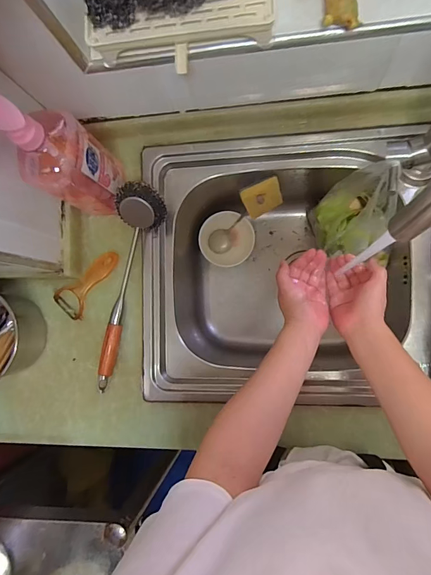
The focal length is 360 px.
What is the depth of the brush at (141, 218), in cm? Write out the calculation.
Edge pixels: (126, 182), (106, 389)
Real span across the line of sight ≈ 33.1 cm
Apparent span = √((126 − 106)² + (389 − 182)²) = 208 px
Depth = focal length × real span ÷ apparent span = 360 × 33.1 ÷ 208 = 57.3 cm
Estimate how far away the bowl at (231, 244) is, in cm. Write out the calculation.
Edge pixels: (198, 239), (255, 239)
Real span across the line of sight ≈ 12.4 cm
Apparent span = 255 − 198 = 57 px
Depth = focal length × real span ÷ apparent span = 360 × 12.4 ÷ 57 = 78.3 cm
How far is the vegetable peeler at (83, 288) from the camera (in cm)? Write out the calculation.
Edge pixels: (114, 251), (70, 317)
Real span across the line of sight ≈ 13.5 cm
Apparent span = √((114 − 70)² + (317 − 251)²) = 79 px
Depth = focal length × real span ÷ apparent span = 360 × 13.5 ÷ 79 = 61.5 cm
